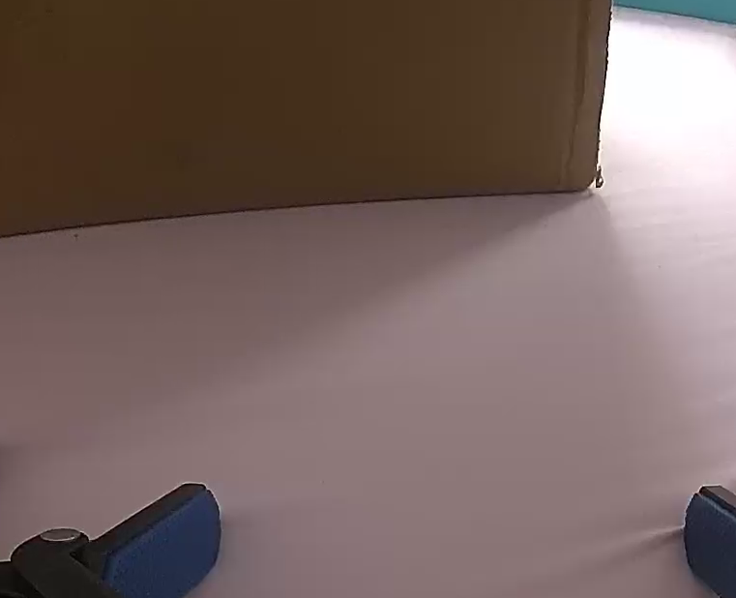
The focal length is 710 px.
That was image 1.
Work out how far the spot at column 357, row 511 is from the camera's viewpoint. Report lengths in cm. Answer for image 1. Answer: 15.8
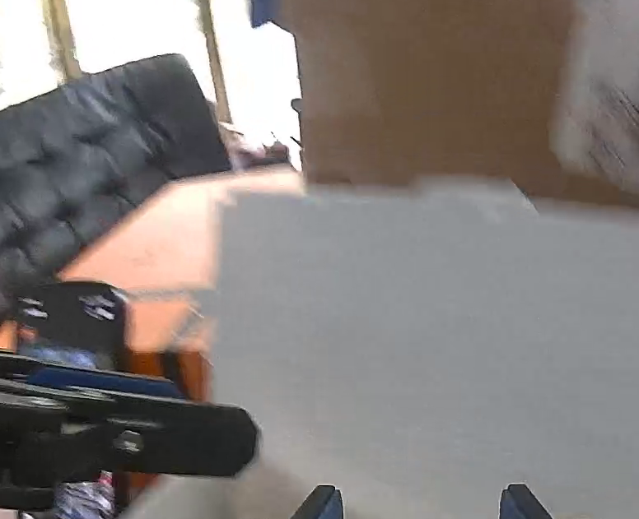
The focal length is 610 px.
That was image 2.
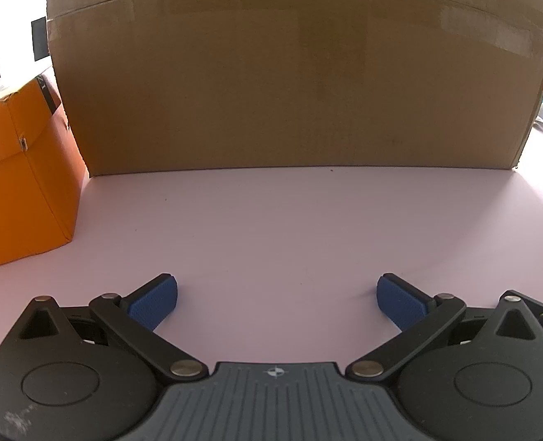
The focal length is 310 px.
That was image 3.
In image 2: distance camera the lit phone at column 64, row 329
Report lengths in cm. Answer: 31.0
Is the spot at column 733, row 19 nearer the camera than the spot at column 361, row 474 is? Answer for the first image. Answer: No.
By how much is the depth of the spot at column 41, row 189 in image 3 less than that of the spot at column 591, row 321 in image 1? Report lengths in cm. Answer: 5.5
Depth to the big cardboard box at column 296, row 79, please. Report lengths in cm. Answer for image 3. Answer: 19.3
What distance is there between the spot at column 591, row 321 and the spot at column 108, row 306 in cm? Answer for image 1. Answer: 15.6
